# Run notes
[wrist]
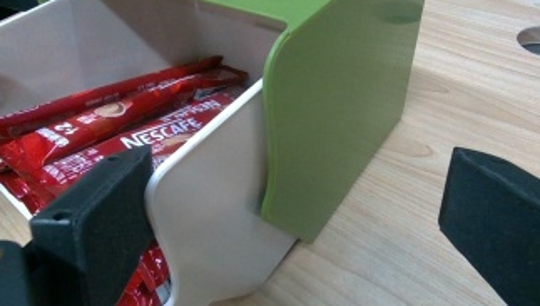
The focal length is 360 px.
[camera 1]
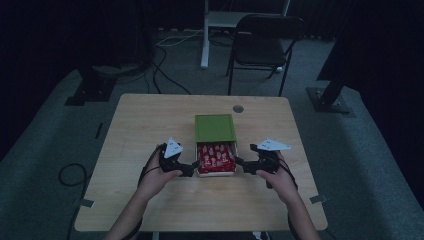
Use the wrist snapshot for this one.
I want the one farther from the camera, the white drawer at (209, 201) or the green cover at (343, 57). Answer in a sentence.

Seen from the camera, of the white drawer at (209, 201) and the green cover at (343, 57) the further one is the green cover.

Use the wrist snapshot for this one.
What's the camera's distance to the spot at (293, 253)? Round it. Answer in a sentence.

The picture puts the spot at (293, 253) at a depth of 20 centimeters.

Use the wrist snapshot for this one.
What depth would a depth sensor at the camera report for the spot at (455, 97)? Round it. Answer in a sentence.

The camera sees the spot at (455, 97) at a depth of 27 centimeters.

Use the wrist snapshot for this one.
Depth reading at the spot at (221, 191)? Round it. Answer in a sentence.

From the lens, the spot at (221, 191) is about 10 centimeters away.

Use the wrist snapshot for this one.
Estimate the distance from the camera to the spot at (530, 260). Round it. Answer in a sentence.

Measured from the camera, the spot at (530, 260) is 7 centimeters away.

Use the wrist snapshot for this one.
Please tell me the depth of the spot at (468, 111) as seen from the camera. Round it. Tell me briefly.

The depth of the spot at (468, 111) is 25 centimeters.

